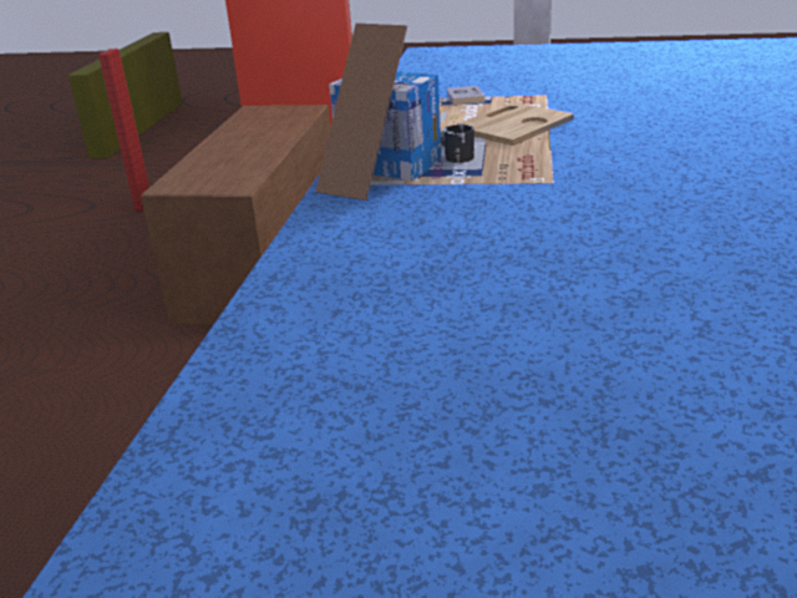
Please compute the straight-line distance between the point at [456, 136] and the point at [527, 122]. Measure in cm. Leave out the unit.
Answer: 20
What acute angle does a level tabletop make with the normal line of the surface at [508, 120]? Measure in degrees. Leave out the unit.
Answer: 88
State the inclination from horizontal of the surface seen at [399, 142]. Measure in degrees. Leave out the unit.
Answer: 90
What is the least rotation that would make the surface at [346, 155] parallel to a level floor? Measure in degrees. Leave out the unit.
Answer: 55
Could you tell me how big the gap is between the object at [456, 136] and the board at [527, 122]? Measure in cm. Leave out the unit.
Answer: 6
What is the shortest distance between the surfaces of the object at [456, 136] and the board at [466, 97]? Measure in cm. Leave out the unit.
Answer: 24
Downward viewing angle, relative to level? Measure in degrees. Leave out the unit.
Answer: 29
